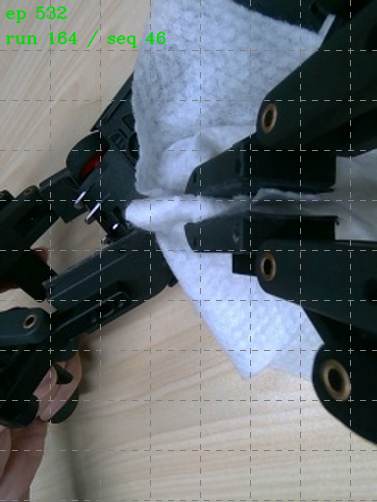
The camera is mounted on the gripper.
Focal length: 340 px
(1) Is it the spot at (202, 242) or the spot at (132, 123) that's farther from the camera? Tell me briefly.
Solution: The spot at (132, 123) is further.
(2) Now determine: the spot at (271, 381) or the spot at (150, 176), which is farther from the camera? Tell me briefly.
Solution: I'd go with the spot at (271, 381).
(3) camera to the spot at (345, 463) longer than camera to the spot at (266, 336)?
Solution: yes
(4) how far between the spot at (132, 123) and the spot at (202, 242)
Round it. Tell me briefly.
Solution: Around 6 centimeters.
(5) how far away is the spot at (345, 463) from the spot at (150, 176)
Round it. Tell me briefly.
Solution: I'd say 13 centimeters.
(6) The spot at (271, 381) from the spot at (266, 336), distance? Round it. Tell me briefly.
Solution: Somewhere around 5 centimeters.
